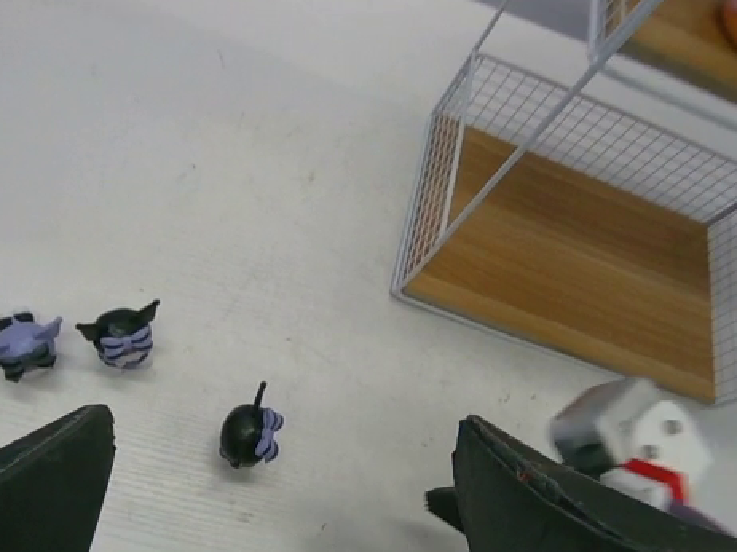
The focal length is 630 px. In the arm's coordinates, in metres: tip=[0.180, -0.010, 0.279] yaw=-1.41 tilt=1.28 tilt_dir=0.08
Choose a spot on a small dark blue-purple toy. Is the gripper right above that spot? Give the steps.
Small dark blue-purple toy: pixel (24, 345)
Going straight down, the gripper lands at: (187, 537)
Offset right in the picture: about -0.107 m
Offset up in the picture: about 0.102 m
Picture right, in the arm's axes = (cos(yaw), sin(yaw)) = (cos(-1.41), sin(-1.41)) = (0.160, -0.987)
Picture up, in the arm's axes = (-sin(yaw), cos(yaw)) = (0.987, 0.160)
Move = offset right * picture right + offset up * picture up = -0.107 * (0.160, -0.987) + 0.102 * (0.987, 0.160) = (0.084, 0.122) m
Goal = tip + move = (0.180, -0.010) + (0.084, 0.122) = (0.264, 0.112) m
Length of the move = sqrt(0.084^2 + 0.122^2) = 0.148 m
Lined up (within 0.02 m)? 0.148 >= 0.02, so no
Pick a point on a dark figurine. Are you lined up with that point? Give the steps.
Dark figurine: pixel (251, 426)
Going straight down, the gripper lands at: (187, 537)
Offset right in the picture: about 0.029 m
Offset up in the picture: about 0.060 m
Picture right, in the arm's axes = (cos(yaw), sin(yaw)) = (cos(-1.41), sin(-1.41)) = (0.160, -0.987)
Picture up, in the arm's axes = (-sin(yaw), cos(yaw)) = (0.987, 0.160)
Move = offset right * picture right + offset up * picture up = 0.029 * (0.160, -0.987) + 0.060 * (0.987, 0.160) = (0.064, -0.019) m
Goal = tip + move = (0.180, -0.010) + (0.064, -0.019) = (0.244, -0.029) m
Length of the move = sqrt(0.064^2 + (-0.019)^2) = 0.067 m
Lined up (within 0.02 m)? 0.067 >= 0.02, so no
